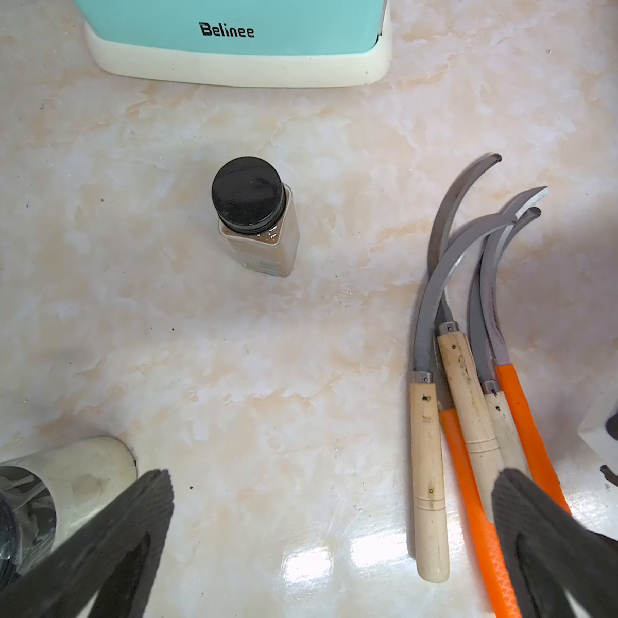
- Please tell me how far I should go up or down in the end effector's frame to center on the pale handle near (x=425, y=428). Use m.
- Shift 0.112 metres down.
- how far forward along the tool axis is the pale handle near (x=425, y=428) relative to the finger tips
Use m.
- Around 0.127 metres forward.
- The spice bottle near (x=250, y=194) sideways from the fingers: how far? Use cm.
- Close to 4.5 centimetres left.
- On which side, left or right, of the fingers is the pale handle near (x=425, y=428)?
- Should be right.
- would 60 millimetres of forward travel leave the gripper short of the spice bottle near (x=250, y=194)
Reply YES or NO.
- YES
